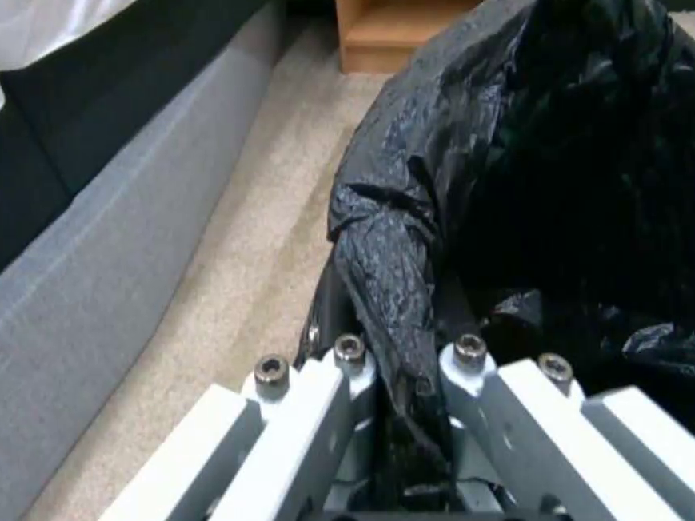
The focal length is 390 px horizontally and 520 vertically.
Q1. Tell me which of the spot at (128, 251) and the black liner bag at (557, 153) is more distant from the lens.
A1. spot at (128, 251)

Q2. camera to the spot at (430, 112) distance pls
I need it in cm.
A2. 12.9

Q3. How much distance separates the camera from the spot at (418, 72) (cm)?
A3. 13.8

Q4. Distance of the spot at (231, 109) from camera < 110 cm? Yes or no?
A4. Yes.

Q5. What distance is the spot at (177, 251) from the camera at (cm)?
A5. 62.2

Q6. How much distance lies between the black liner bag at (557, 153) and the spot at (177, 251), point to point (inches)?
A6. 22.8

